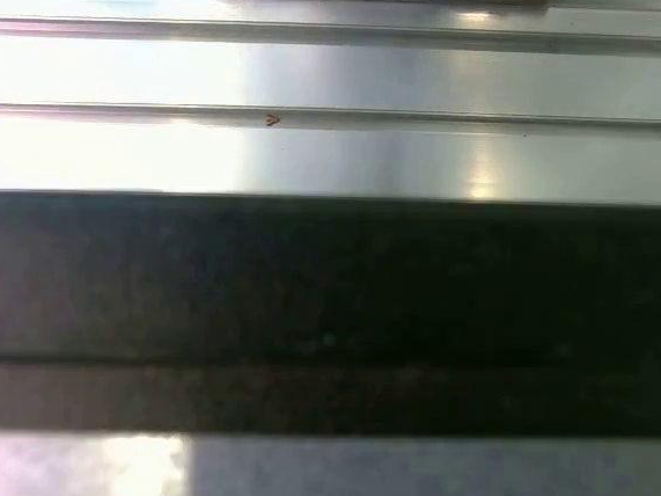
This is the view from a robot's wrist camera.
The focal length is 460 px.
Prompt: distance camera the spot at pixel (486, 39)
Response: around 21.3 cm

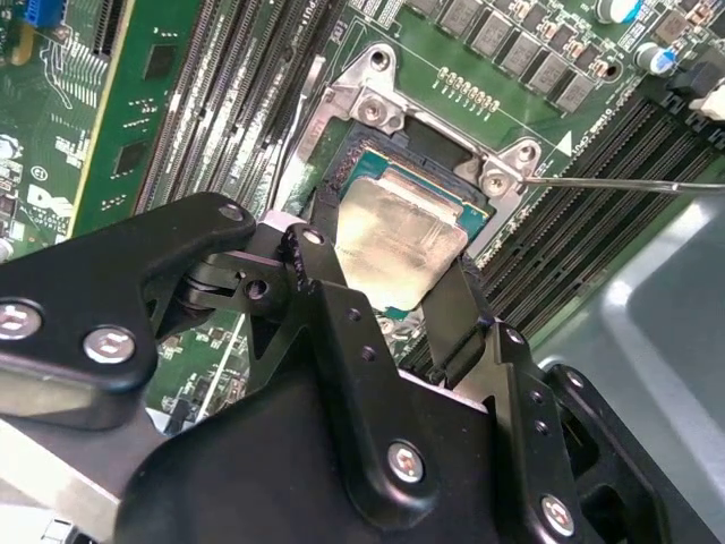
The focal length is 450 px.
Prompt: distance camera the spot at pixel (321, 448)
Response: around 6.6 cm

